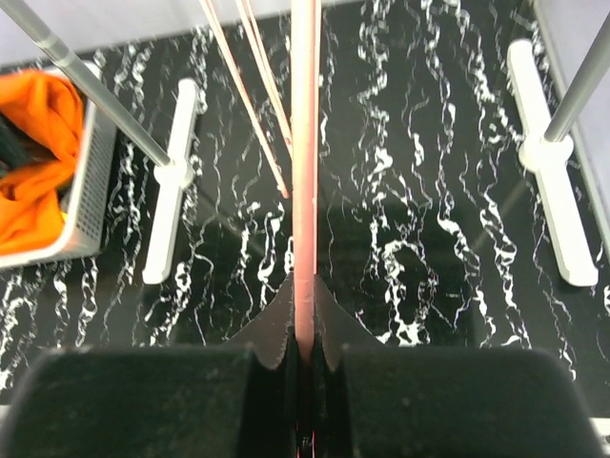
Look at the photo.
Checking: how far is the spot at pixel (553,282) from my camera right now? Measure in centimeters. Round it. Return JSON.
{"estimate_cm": 45}
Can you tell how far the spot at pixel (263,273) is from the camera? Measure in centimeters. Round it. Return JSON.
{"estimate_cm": 53}
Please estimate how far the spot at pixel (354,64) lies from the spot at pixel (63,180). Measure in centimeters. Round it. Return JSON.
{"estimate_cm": 49}
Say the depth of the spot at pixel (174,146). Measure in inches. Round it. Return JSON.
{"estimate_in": 24}
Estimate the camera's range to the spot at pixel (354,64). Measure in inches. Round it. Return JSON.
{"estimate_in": 25}
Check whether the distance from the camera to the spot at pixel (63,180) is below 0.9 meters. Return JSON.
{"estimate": true}
